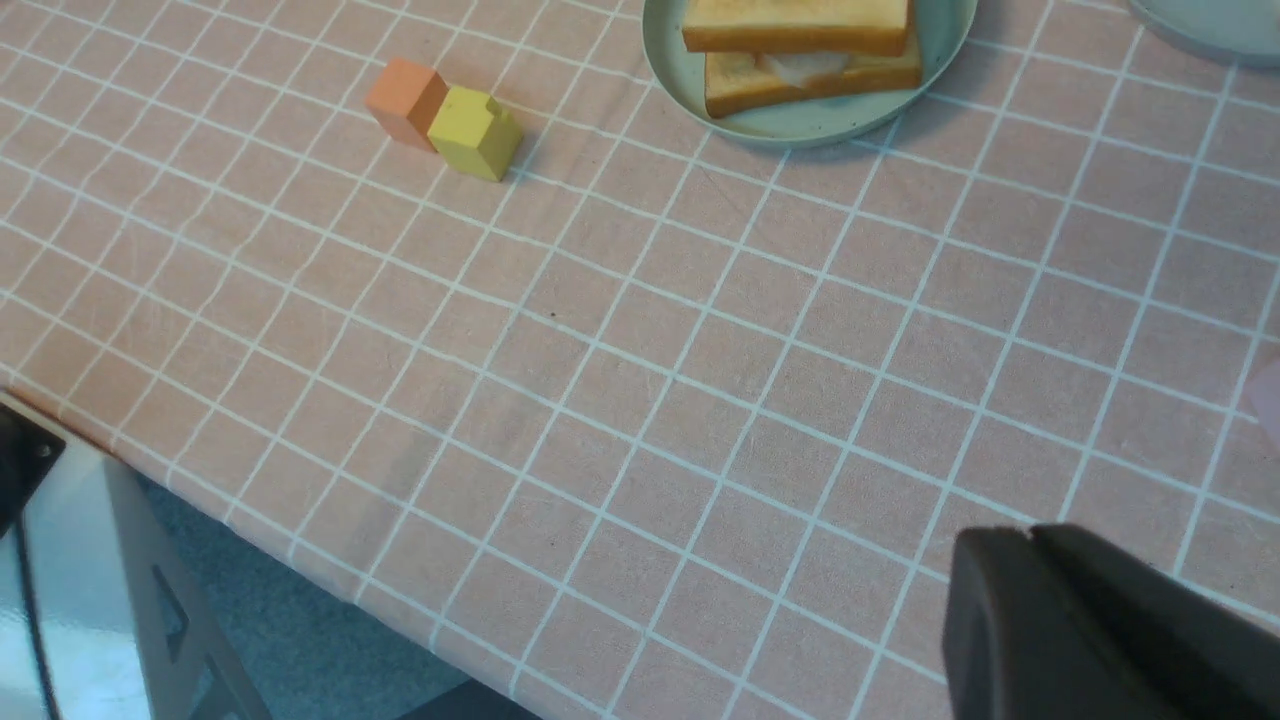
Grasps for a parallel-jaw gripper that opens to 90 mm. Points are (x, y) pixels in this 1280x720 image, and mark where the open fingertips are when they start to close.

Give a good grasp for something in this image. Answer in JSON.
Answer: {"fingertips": [[462, 188], [506, 105]]}

